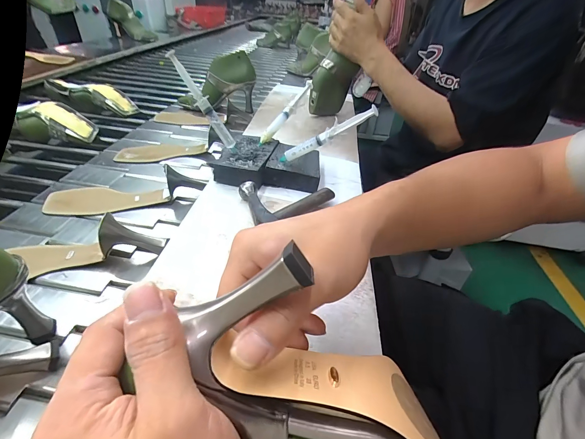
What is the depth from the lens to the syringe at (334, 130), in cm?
42.6
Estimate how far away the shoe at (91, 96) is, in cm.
79.4
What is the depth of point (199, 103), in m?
0.441
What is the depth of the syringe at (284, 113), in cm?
54.4
